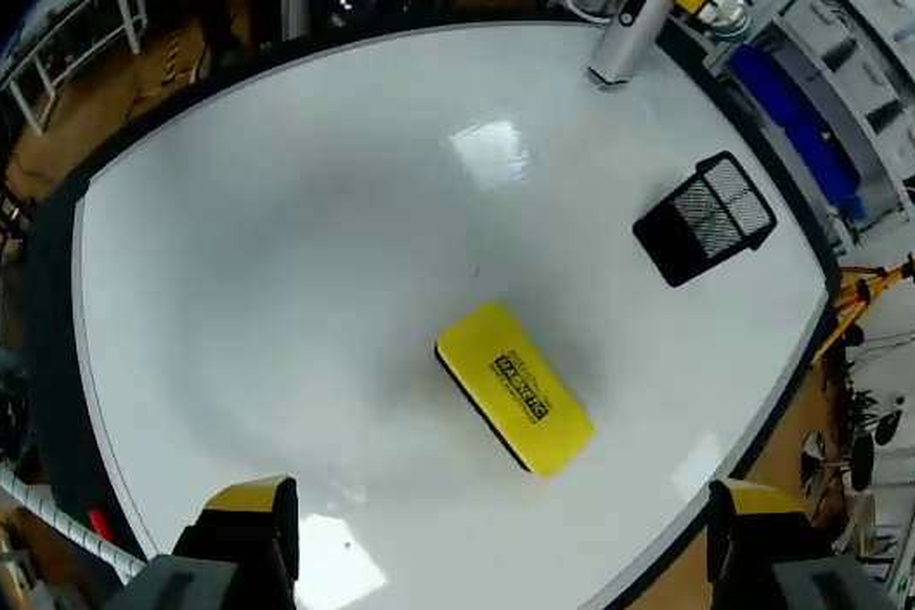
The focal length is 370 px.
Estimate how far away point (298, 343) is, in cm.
21.1
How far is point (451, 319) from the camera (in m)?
0.245
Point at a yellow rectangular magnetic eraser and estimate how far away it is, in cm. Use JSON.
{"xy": [499, 369], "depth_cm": 21.7}
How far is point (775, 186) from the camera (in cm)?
45.2
